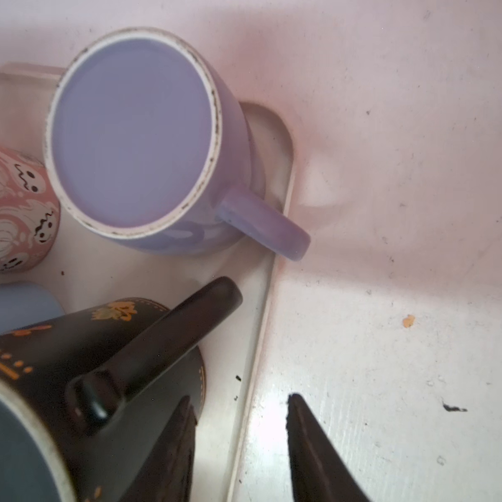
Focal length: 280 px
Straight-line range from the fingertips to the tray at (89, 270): 0.159 m.
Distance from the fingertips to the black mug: 0.061 m.
